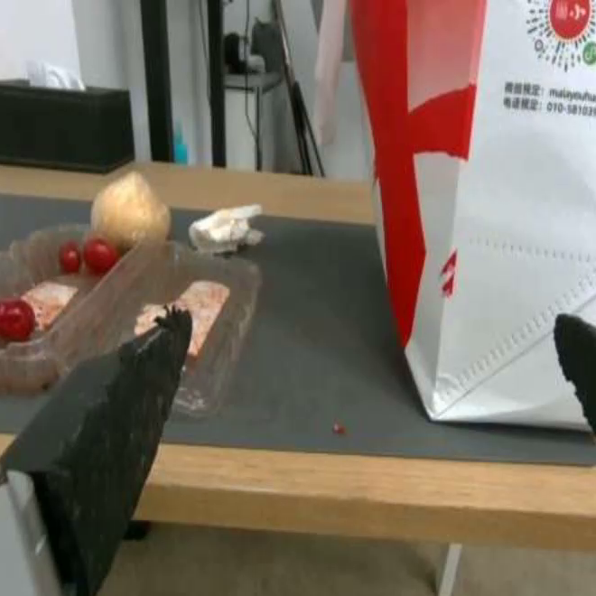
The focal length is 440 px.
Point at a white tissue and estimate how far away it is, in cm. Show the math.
Location: (45, 75)
Opposite edges: (27, 73), (79, 78)
Size in pixels = sqrt((79 - 27)**2 + (78 - 73)**2) = 52 px
True size ~ 8.8 cm
Depth = focal length * true size / size in pixels = 440 * 8.8 / 52 = 74.5 cm
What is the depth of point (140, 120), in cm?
103.9
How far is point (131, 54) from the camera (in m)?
0.982
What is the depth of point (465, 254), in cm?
26.6
